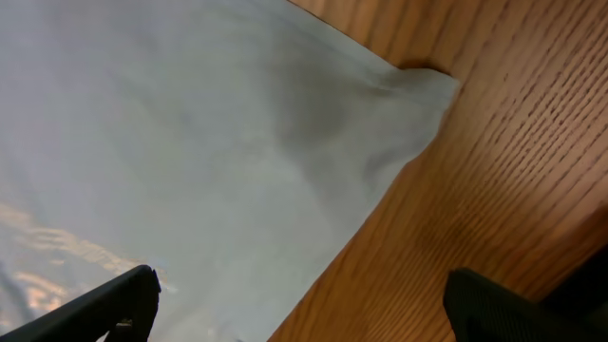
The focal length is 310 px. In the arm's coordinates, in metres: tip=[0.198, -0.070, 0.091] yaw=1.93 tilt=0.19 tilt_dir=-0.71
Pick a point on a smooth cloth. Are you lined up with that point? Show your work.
Smooth cloth: pixel (214, 131)
Where the gripper would land: (330, 147)
Error right in the picture ≈ -0.072 m
Error up in the picture ≈ 0.004 m
Picture right, in the arm's axes = (cos(yaw), sin(yaw)) = (cos(1.93), sin(1.93)) = (-0.352, 0.936)
Picture up, in the arm's axes = (-sin(yaw), cos(yaw)) = (-0.936, -0.352)
Move = error right * picture right + error up * picture up = -0.072 * (-0.352, 0.936) + 0.004 * (-0.936, -0.352) = (0.022, -0.069) m
New position = tip + move = (0.198, -0.070) + (0.022, -0.069) = (0.220, -0.139) m
Distance to move = sqrt(0.022^2 + (-0.069)^2) = 0.072 m
Lined up (within 0.02 m)? 0.072 >= 0.02, so no
